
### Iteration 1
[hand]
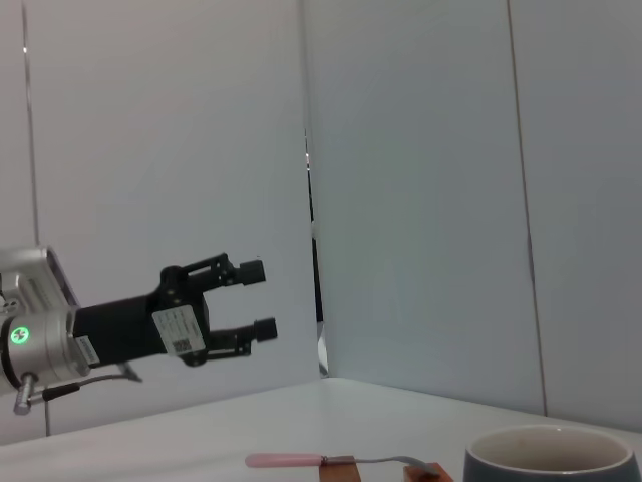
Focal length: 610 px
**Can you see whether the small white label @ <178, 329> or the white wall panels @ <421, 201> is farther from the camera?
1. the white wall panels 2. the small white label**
1


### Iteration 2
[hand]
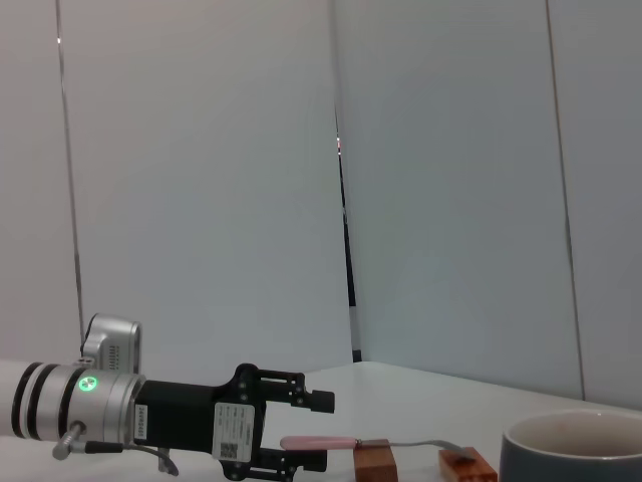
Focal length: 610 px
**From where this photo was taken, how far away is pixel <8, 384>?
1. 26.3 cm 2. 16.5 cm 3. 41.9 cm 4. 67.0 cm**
3

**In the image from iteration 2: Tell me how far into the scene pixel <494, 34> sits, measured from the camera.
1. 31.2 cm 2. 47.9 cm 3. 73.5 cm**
3

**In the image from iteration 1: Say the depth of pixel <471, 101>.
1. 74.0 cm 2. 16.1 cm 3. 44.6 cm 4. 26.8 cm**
1

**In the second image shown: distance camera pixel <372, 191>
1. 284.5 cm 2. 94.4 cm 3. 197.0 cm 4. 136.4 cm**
2

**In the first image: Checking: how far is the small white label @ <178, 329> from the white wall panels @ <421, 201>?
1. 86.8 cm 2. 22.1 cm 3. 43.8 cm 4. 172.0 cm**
3

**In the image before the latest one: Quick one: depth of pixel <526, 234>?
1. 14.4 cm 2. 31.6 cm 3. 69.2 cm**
3

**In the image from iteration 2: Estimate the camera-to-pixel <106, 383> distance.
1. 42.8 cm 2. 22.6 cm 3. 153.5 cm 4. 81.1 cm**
1

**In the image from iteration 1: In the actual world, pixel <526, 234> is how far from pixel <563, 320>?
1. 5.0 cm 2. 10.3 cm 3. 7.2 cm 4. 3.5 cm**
2

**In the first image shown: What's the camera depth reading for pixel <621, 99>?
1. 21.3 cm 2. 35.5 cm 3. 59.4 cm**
3

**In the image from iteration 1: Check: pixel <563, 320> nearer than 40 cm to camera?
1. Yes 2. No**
2

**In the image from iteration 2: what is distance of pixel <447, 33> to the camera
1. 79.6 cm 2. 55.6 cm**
1

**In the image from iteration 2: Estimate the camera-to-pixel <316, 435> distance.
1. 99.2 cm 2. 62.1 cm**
2

